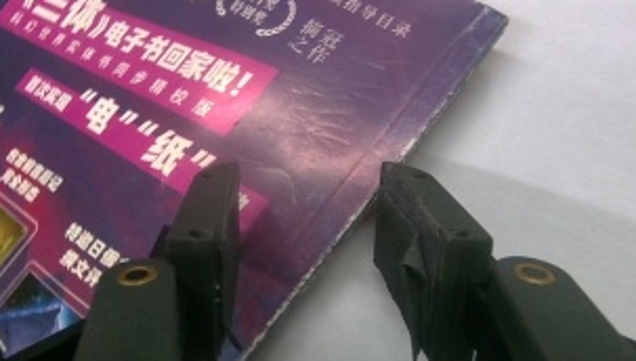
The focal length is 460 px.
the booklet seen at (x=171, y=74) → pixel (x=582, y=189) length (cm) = 10
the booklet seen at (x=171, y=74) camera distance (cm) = 12
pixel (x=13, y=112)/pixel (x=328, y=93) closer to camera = pixel (x=328, y=93)
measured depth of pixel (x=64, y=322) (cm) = 10
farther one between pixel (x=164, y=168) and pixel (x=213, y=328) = pixel (x=164, y=168)
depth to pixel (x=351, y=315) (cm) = 11
